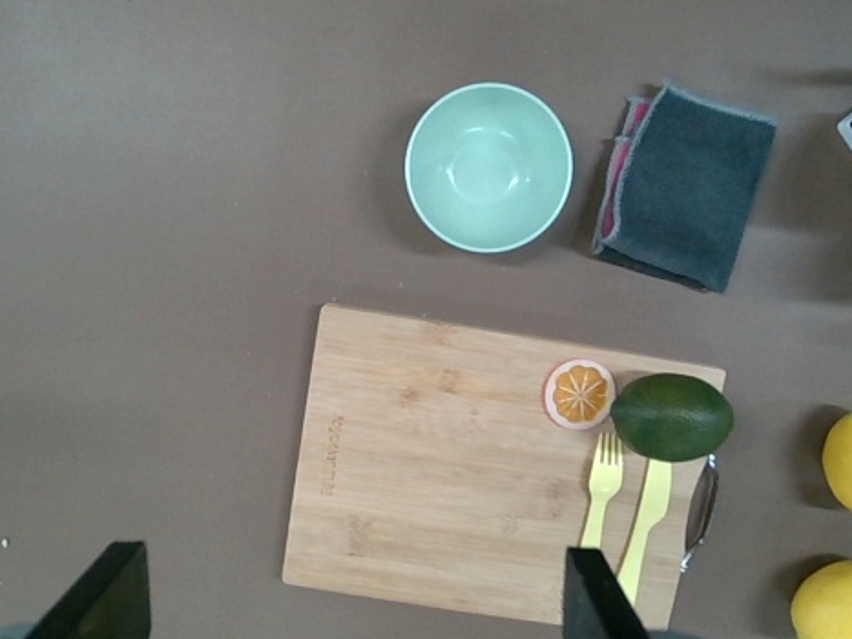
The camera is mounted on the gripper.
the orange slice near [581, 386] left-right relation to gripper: right
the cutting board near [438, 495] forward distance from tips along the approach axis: 40.1 centimetres
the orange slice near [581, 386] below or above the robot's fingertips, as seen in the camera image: above
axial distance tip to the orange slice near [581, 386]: 39.4 centimetres
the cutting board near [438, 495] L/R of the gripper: right
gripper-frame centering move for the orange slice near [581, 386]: right 15.1 centimetres, down 5.0 centimetres
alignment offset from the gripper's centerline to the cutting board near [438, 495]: right 3.9 centimetres, down 14.3 centimetres
